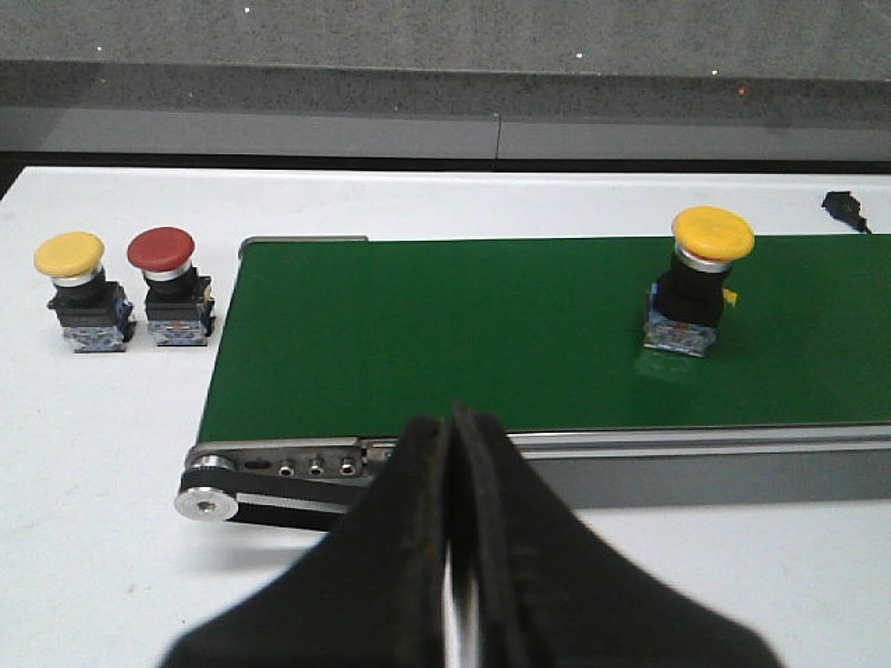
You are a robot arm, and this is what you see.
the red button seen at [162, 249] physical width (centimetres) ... 3.7
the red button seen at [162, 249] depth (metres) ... 0.414
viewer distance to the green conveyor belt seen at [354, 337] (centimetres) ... 37.3
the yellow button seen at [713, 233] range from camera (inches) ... 13.1
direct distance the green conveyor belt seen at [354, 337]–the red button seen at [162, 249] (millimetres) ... 137
